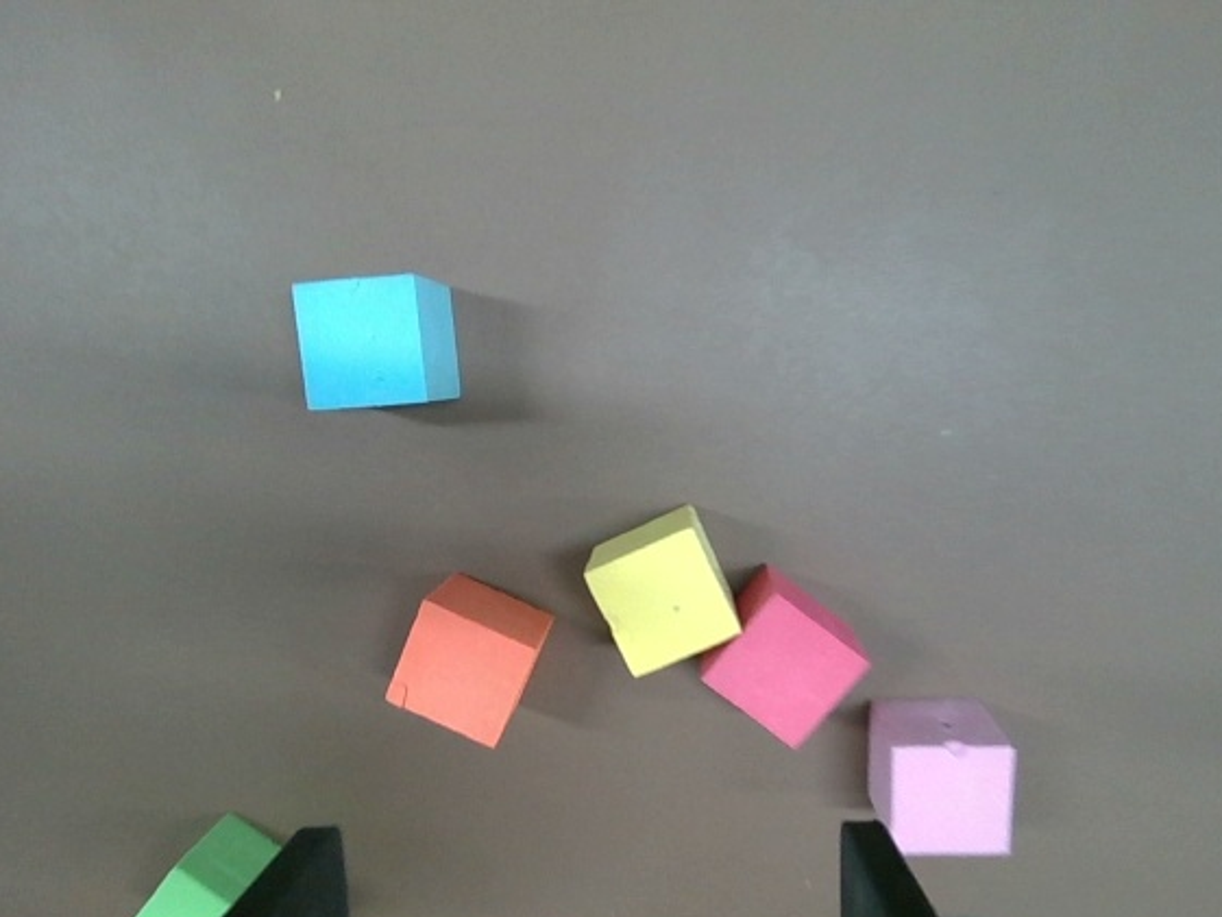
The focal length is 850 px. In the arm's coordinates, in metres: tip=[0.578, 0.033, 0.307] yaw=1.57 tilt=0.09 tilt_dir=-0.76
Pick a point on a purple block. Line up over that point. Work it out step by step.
Purple block: at (942, 763)
Where the gripper would land: (655, 557)
Gap right in the picture ≈ 0.141 m
Gap up in the picture ≈ -0.105 m
Picture right, in the arm's axes = (cos(yaw), sin(yaw)) = (cos(1.57), sin(1.57)) = (0.001, 1.000)
Picture up, in the arm's axes = (-sin(yaw), cos(yaw)) = (-1.000, 0.001)
Move = gap right * picture right + gap up * picture up = 0.141 * (0.001, 1.000) + (-0.105) * (-1.000, 0.001) = (0.105, 0.141) m
Target = tip + move = (0.578, 0.033) + (0.105, 0.141) = (0.683, 0.174) m
Length of the move = sqrt(0.105^2 + 0.141^2) = 0.176 m
Lined up to begin with (within 0.02 m)? 0.176 >= 0.02, so no
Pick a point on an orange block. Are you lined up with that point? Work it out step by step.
Orange block: at (473, 647)
Where the gripper would land: (655, 557)
Gap right in the picture ≈ -0.092 m
Gap up in the picture ≈ -0.048 m
Picture right, in the arm's axes = (cos(yaw), sin(yaw)) = (cos(1.57), sin(1.57)) = (0.001, 1.000)
Picture up, in the arm's axes = (-sin(yaw), cos(yaw)) = (-1.000, 0.001)
Move = gap right * picture right + gap up * picture up = -0.092 * (0.001, 1.000) + (-0.048) * (-1.000, 0.001) = (0.048, -0.092) m
Target = tip + move = (0.578, 0.033) + (0.048, -0.092) = (0.626, -0.059) m
Length of the move = sqrt(0.048^2 + (-0.092)^2) = 0.104 m
Lined up (within 0.02 m)? 0.104 >= 0.02, so no
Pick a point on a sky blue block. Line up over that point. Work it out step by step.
Sky blue block: at (375, 336)
Where the gripper would land: (655, 557)
Gap right in the picture ≈ -0.130 m
Gap up in the picture ≈ 0.105 m
Picture right, in the arm's axes = (cos(yaw), sin(yaw)) = (cos(1.57), sin(1.57)) = (0.001, 1.000)
Picture up, in the arm's axes = (-sin(yaw), cos(yaw)) = (-1.000, 0.001)
Move = gap right * picture right + gap up * picture up = -0.130 * (0.001, 1.000) + 0.105 * (-1.000, 0.001) = (-0.105, -0.130) m
Target = tip + move = (0.578, 0.033) + (-0.105, -0.130) = (0.473, -0.097) m
Length of the move = sqrt((-0.105)^2 + (-0.130)^2) = 0.167 m
Lined up to begin with (within 0.02 m)? 0.167 >= 0.02, so no
